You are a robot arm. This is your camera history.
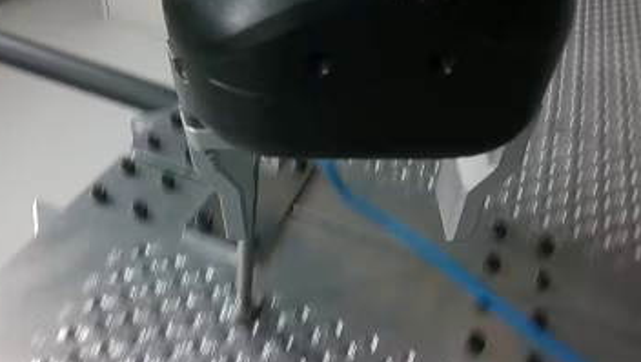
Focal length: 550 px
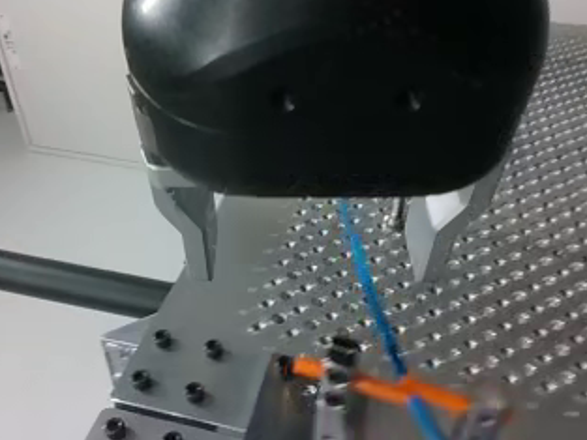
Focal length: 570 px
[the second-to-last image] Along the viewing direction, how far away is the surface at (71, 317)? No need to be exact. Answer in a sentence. The surface at (71, 317) appears at a camera distance of 11 inches.
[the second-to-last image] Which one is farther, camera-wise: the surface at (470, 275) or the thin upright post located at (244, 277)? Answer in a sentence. Comparing how far the surface at (470, 275) and the thin upright post located at (244, 277) are from the camera, the farther is the surface at (470, 275).
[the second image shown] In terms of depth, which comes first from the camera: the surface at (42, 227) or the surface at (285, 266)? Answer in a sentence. Comparing how far the surface at (42, 227) and the surface at (285, 266) are from the camera, the nearer is the surface at (285, 266).
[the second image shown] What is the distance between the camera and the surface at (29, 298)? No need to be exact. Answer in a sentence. The surface at (29, 298) is at a depth of 51 inches.
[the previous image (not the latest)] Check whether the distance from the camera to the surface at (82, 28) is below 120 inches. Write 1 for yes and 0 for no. 1
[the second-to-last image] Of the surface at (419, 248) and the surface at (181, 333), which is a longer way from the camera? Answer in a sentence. Between the surface at (419, 248) and the surface at (181, 333), the greater distance from the camera belongs to the surface at (419, 248).
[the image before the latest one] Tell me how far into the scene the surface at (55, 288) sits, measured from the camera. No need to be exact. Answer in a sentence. Relative to the camera, the surface at (55, 288) sits at a depth of 12 inches.
